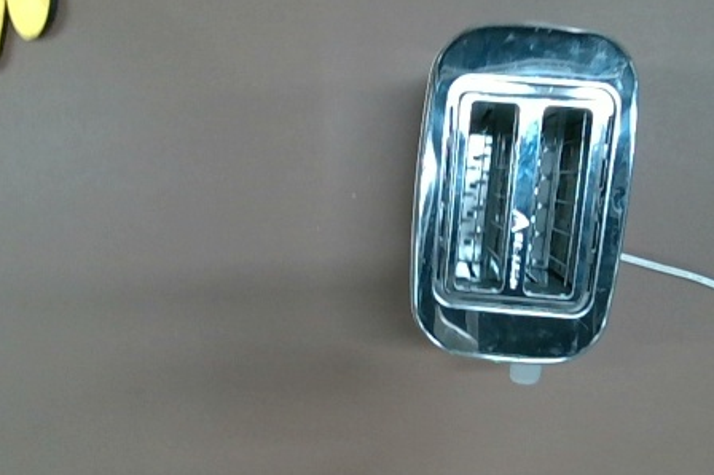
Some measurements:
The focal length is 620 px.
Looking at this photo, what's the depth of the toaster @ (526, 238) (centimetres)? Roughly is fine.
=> 46 cm
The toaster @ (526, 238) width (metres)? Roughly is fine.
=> 0.16 m
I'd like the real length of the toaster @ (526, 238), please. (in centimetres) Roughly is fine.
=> 24 cm
